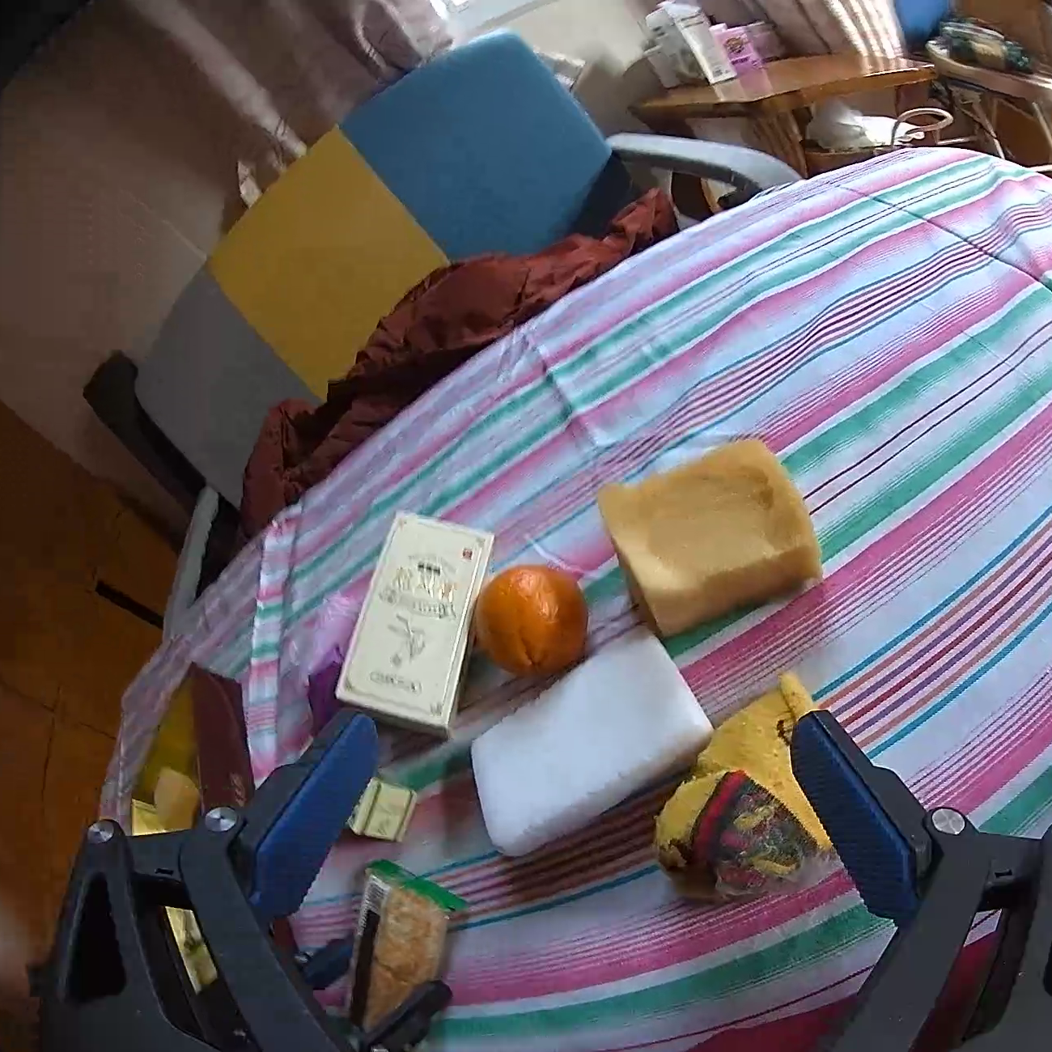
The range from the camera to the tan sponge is 6.8 in.
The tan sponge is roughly 2.8 in across.
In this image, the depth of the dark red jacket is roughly 19.0 in.
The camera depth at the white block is 6.7 in.
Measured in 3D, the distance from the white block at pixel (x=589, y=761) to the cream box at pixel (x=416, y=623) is 3.8 in.
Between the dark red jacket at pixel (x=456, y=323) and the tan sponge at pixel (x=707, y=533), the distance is 17.3 in.
